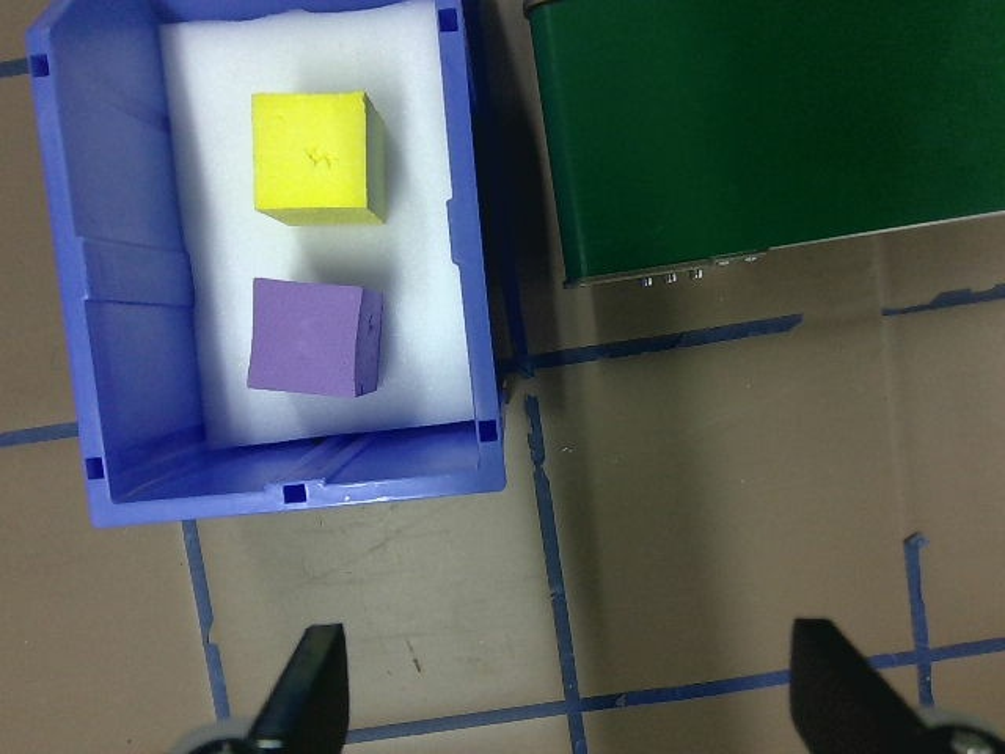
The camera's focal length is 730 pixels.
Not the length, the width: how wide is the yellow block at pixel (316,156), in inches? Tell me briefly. I'd put it at 2.4in.
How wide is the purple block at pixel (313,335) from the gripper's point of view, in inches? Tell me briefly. I'd estimate 2.9in.
